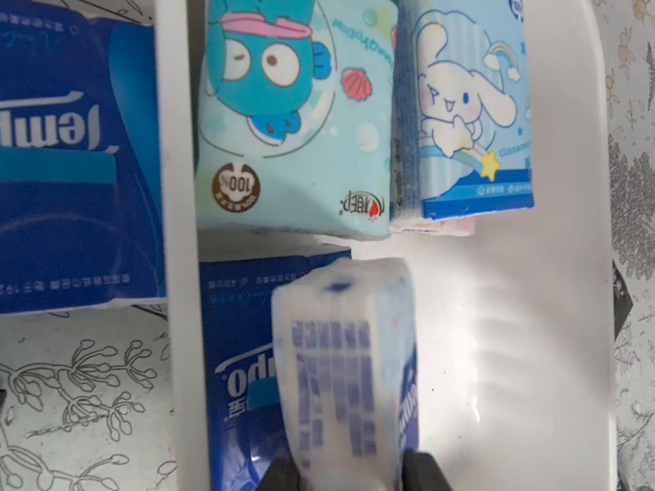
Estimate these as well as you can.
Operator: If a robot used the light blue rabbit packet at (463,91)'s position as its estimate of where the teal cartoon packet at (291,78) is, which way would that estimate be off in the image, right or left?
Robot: Right.
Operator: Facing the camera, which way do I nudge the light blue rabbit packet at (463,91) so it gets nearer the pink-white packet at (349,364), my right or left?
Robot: Right.
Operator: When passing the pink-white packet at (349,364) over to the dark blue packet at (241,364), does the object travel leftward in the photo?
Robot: Yes.
